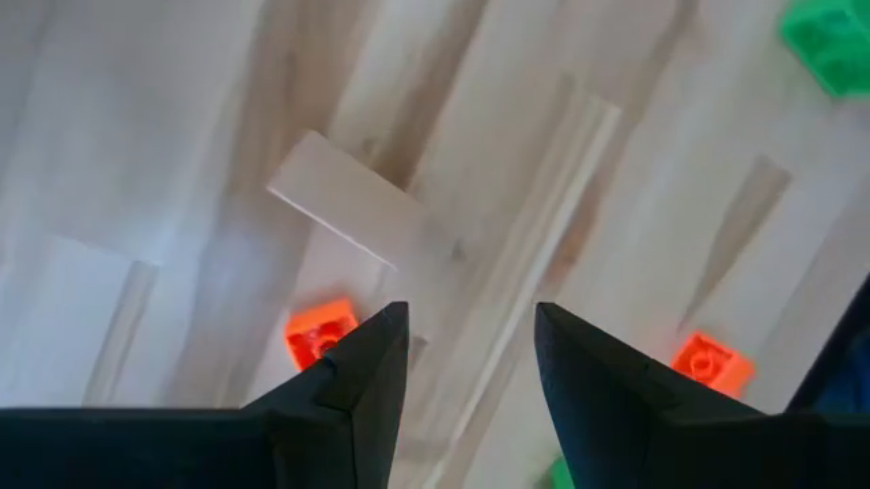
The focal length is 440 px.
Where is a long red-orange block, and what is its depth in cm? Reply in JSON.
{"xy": [318, 326], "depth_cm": 20.1}
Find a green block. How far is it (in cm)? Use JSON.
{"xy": [823, 25], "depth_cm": 22.8}
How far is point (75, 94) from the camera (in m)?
0.175
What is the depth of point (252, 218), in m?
0.201
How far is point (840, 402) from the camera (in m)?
0.325
